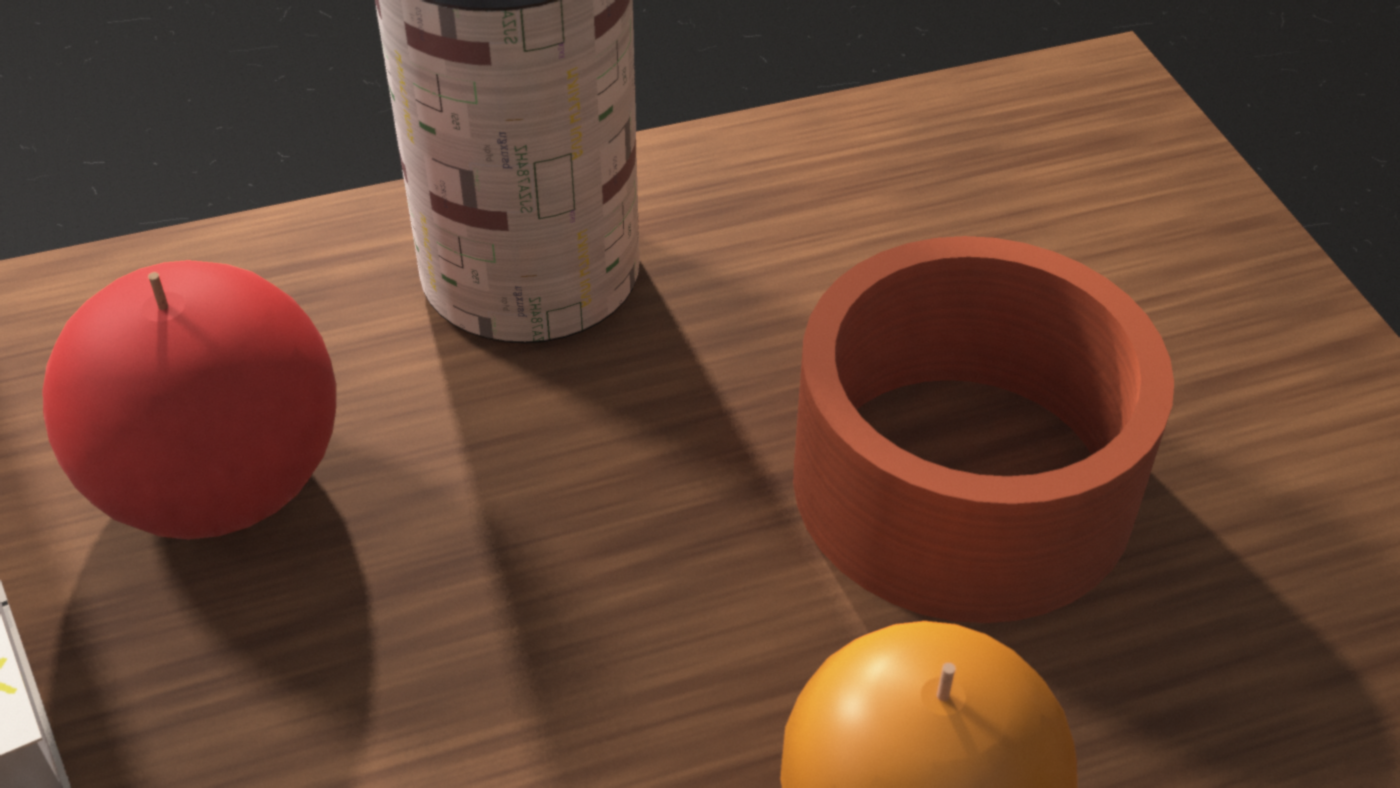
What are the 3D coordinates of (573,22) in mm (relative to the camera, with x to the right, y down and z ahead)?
(-31, -91, 404)

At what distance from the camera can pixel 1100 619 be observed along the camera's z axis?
41.8 centimetres

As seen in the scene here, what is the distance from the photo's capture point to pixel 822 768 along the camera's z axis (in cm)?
33.7

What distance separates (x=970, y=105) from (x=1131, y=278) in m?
0.09

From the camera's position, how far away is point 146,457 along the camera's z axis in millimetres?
390

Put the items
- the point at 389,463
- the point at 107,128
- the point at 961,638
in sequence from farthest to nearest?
the point at 107,128
the point at 389,463
the point at 961,638

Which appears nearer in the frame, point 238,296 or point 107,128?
point 238,296

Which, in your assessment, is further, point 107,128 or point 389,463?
point 107,128

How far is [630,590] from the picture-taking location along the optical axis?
0.42m

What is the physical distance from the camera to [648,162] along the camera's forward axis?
0.54 meters

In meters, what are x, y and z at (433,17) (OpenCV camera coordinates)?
(-0.064, -0.091, 0.399)

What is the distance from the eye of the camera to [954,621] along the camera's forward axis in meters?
0.42

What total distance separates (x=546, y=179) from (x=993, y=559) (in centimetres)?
15.1

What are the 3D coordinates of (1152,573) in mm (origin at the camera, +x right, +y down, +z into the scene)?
(117, 47, 428)

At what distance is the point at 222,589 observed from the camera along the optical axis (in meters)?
0.42

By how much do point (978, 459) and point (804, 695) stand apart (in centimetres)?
12.3

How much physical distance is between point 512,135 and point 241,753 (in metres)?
0.17

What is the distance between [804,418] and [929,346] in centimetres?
6.3

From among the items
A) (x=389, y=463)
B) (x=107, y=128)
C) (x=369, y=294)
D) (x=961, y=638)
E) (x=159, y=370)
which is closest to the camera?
(x=961, y=638)

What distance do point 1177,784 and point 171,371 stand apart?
0.26 m

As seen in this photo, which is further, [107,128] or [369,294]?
[107,128]

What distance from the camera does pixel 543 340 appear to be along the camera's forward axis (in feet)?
1.57

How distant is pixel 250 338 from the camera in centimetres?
39.9
